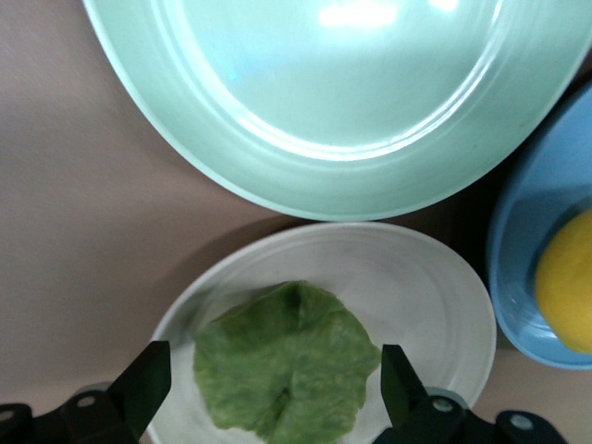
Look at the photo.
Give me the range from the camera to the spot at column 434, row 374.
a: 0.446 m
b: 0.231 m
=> b
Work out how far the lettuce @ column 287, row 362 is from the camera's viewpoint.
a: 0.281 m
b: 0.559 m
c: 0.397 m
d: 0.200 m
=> d
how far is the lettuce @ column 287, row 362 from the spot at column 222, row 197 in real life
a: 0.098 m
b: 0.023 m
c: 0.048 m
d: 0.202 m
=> a
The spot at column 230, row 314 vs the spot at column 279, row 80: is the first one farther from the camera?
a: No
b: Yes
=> b
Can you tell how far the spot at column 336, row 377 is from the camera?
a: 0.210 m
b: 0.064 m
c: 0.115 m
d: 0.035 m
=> a
